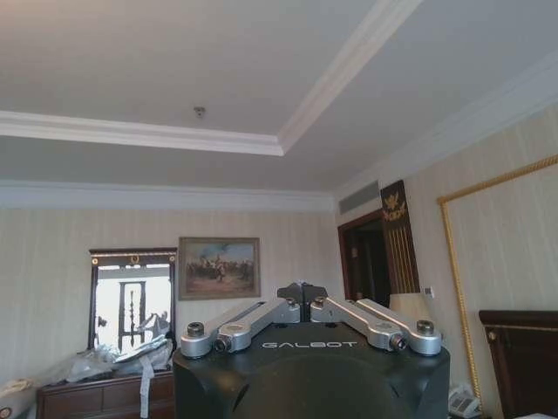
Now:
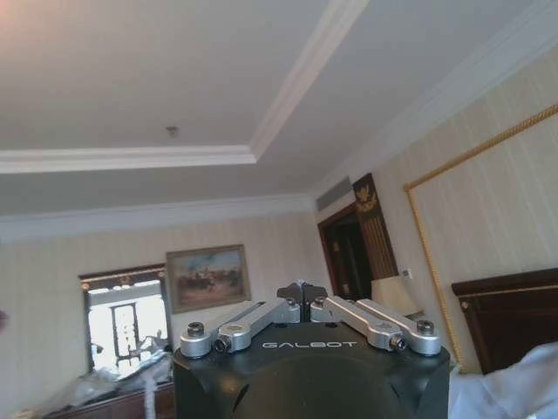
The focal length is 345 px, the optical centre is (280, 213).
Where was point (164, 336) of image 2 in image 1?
[168, 319]
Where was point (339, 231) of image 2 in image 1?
[359, 237]
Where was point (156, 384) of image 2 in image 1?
[153, 371]
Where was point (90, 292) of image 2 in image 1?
[99, 268]
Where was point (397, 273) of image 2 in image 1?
[418, 290]
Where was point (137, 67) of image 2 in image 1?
[170, 38]
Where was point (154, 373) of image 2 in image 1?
[153, 359]
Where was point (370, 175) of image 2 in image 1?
[401, 182]
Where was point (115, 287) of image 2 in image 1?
[125, 266]
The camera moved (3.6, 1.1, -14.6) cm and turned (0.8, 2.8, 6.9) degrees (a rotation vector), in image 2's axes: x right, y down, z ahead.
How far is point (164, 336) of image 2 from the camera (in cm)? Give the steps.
Match in image 1: (168, 319)
Lens distortion: small
With the camera's turn undone = (168, 319) rotated by (-0.8, -2.8, -6.9) degrees = (163, 340)
Parallax in y = 340 - 336 = 4 px, too small to triangulate
Depth: about 320.8 cm
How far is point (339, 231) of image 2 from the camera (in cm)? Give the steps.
Match in image 1: (359, 237)
Lens distortion: small
With the camera's turn undone = (359, 237) rotated by (-0.8, -2.8, -6.9) degrees = (344, 233)
Parallax in x = 344 - 339 = 5 px, too small to triangulate
Depth: about 406.8 cm
